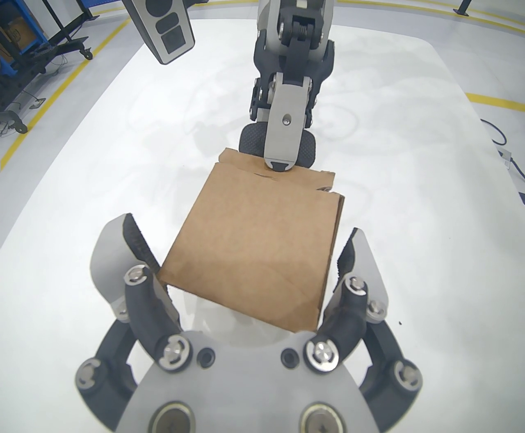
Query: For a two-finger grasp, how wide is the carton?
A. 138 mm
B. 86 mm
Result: B.
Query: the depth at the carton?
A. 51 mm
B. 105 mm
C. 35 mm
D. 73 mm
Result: B.
